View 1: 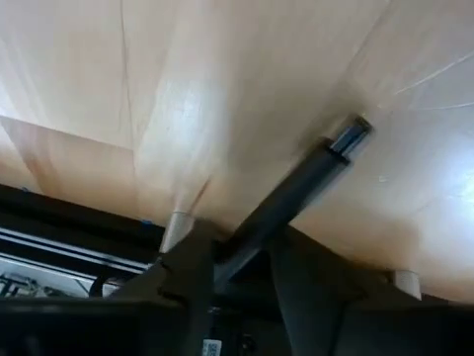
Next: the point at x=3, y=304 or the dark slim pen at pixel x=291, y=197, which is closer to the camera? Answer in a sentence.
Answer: The nearer to the camera, of the point at x=3, y=304 and the dark slim pen at pixel x=291, y=197, is the point at x=3, y=304.
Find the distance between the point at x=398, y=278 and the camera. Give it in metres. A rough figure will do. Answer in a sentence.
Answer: The estimated depth of the point at x=398, y=278 from the camera is 0.15 metres.
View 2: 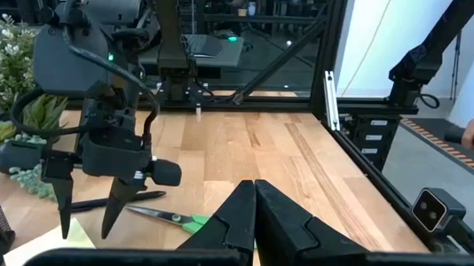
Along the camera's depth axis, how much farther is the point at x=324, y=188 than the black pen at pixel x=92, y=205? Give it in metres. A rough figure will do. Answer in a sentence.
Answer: Along the optical axis, the point at x=324, y=188 is offset behind the black pen at pixel x=92, y=205 by 0.08 metres.
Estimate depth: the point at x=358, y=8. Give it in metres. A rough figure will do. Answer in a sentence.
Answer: The depth of the point at x=358, y=8 is 2.60 metres.
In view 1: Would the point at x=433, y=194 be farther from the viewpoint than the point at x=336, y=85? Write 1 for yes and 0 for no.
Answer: 1
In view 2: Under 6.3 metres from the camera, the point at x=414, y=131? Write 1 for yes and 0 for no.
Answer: 1
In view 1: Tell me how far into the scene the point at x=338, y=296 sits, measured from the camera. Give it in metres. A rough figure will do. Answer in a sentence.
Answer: The camera depth at the point at x=338, y=296 is 0.06 metres.
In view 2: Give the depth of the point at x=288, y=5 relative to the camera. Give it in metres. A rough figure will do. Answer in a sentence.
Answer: Relative to the camera, the point at x=288, y=5 sits at a depth of 3.58 metres.
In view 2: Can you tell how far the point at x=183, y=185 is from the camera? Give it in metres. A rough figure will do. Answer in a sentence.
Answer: The depth of the point at x=183, y=185 is 0.45 metres.
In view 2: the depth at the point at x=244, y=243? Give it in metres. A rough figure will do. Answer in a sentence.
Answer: The distance from the camera to the point at x=244, y=243 is 0.06 metres.
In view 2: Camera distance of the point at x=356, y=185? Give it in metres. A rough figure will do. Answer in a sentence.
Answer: Seen from the camera, the point at x=356, y=185 lies at a depth of 0.48 metres.
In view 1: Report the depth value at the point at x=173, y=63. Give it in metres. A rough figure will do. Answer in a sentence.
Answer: The point at x=173, y=63 appears at a camera distance of 0.07 metres.
